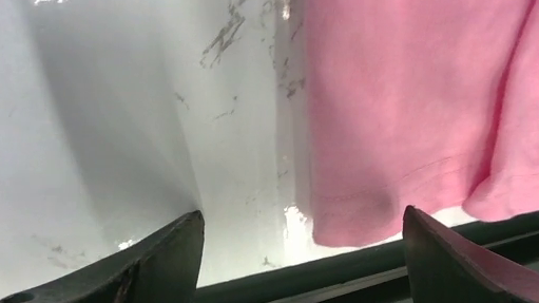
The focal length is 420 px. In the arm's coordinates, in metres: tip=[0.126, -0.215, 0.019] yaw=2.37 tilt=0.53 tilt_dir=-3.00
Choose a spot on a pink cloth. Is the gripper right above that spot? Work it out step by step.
Pink cloth: pixel (472, 38)
Where the gripper would land: (289, 202)
Error right in the picture ≈ 0.064 m
Error up in the picture ≈ 0.060 m
Picture right, in the arm's axes = (cos(yaw), sin(yaw)) = (cos(2.37), sin(2.37)) = (-0.717, 0.697)
Picture up, in the arm's axes = (-sin(yaw), cos(yaw)) = (-0.697, -0.717)
Move = error right × picture right + error up × picture up = 0.064 × (-0.717, 0.697) + 0.060 × (-0.697, -0.717) = (-0.088, 0.002) m
New position = tip + move = (0.126, -0.215) + (-0.088, 0.002) = (0.038, -0.213) m
Length of the move = √((-0.088)² + 0.002²) = 0.088 m
Lined up (within 0.02 m)? 0.088 ≥ 0.02, so no
